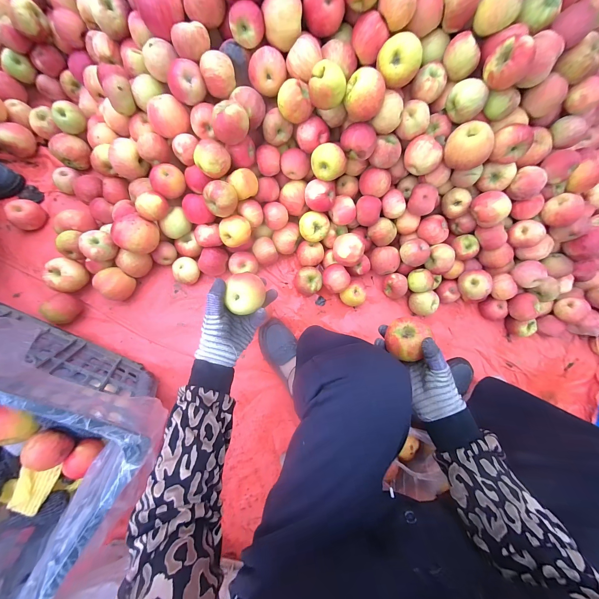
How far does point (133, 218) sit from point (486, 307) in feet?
3.028

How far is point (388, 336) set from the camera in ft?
1.343

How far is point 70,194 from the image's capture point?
0.664m

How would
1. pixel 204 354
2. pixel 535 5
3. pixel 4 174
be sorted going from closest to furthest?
pixel 204 354
pixel 535 5
pixel 4 174

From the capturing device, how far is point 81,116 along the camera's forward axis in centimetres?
64.9

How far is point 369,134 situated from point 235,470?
2.676 ft

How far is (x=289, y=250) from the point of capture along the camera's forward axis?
2.273ft

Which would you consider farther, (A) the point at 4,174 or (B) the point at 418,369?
(A) the point at 4,174

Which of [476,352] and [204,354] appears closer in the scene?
[204,354]

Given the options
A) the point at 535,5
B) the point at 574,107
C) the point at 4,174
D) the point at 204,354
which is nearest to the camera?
the point at 204,354

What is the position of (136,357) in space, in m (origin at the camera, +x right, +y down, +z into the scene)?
(-0.404, 0.145, 0.651)

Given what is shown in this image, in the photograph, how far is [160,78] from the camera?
0.538 m

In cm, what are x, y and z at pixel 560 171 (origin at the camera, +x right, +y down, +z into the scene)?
(56.9, -27.9, 57.3)

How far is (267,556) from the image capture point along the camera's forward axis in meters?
0.295

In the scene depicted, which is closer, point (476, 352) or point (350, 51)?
point (350, 51)

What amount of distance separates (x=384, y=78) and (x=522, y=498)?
70.2 centimetres

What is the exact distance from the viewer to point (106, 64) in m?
0.580

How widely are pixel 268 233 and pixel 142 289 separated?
355 millimetres

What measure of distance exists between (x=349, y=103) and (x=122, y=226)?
0.525 metres

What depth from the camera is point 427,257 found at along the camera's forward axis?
0.671 meters

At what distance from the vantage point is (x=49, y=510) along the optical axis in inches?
19.61

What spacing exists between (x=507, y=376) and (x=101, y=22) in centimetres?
128.7

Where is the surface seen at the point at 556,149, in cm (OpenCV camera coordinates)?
(56.8, -33.2, 58.0)
